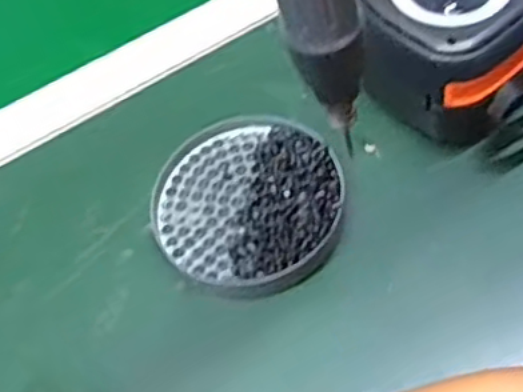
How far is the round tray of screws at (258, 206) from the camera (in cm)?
47.8
